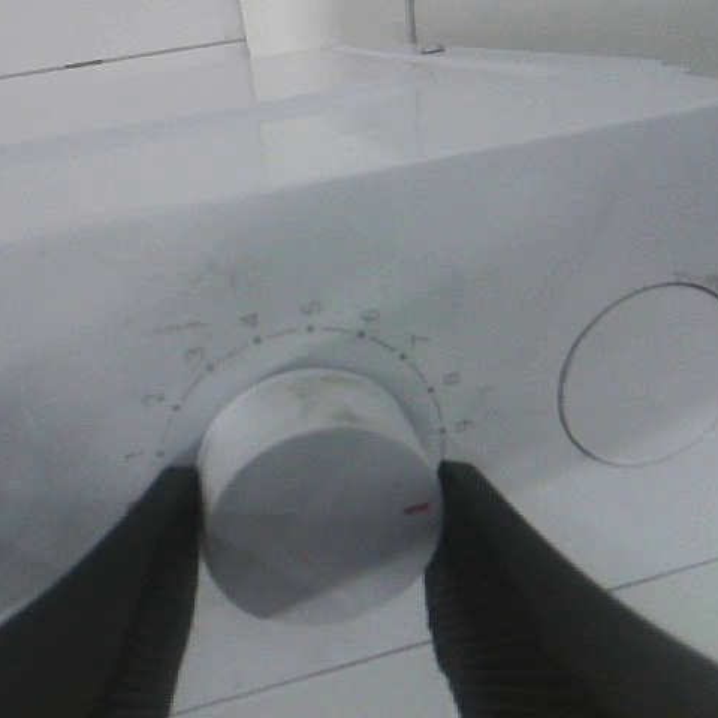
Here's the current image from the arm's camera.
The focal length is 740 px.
I'm the arm. In my wrist camera, how far is the round button located at <652, 370> above or below where I'm pointing (metres)? No need to be exact. Number only. Use signs: + is up. 0.02
In this camera frame, is the round control located at <323, 492> above or below where the gripper is pointing, i.e. should it move up or down? up
In the left-right direction, how far is the round button located at <652, 370> from the fingers (metres)? No need to be exact. Number only. Use signs: + is right. 0.06
How far in the gripper's pointing direction does the round button located at <652, 370> lie beyond the fingertips (metres)? No need to be exact. Number only. 0.02
